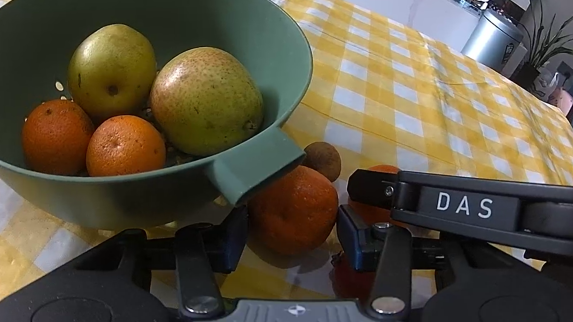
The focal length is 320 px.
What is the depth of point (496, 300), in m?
0.054
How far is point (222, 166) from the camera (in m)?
0.095
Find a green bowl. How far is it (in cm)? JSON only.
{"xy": [251, 22], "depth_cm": 20.8}
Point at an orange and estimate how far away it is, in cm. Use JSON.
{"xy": [294, 209], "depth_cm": 13.3}
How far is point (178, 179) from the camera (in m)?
0.091
